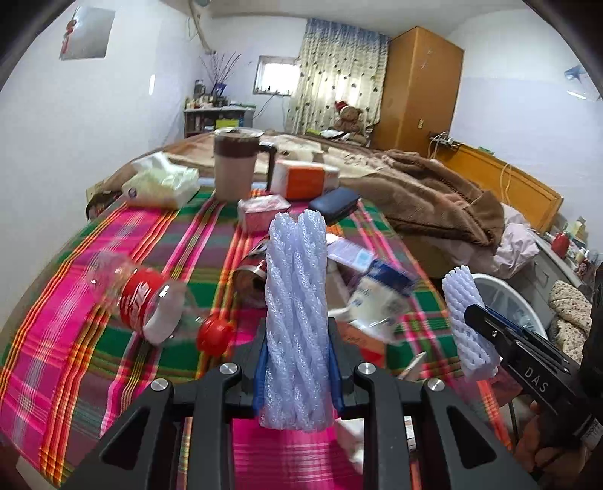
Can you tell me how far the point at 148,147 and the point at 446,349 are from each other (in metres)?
2.199

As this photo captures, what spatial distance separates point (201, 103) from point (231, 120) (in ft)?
1.398

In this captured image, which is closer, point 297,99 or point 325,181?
point 325,181

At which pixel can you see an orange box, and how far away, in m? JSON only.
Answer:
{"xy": [305, 179], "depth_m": 0.429}

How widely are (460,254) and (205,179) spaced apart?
83.8cm

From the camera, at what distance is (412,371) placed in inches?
5.41

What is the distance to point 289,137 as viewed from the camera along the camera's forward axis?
158.6cm

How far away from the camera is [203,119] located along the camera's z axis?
6.661 feet

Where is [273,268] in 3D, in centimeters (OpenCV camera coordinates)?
(-1.3, 0.2, 11.8)

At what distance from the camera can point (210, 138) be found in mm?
1173

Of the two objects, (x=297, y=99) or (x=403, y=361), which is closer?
(x=403, y=361)

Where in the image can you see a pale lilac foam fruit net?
(296, 313)

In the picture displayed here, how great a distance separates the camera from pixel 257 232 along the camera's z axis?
34.0cm

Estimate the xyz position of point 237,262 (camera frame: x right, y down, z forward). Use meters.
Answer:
(-0.076, -0.003, 0.281)

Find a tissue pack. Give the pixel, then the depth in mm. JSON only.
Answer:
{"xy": [162, 185], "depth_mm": 334}

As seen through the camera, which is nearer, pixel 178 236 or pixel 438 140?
pixel 178 236

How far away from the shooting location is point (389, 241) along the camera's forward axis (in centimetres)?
38.2

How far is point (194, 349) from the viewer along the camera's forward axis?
17.9cm

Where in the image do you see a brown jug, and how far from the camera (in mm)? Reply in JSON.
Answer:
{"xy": [237, 166], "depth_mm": 368}

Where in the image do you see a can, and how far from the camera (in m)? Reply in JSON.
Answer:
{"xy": [248, 274], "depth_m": 0.206}

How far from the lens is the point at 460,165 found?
143.3 cm

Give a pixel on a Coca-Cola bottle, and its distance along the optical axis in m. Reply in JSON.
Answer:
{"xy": [150, 301], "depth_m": 0.147}

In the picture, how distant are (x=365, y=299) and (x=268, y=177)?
1.019ft
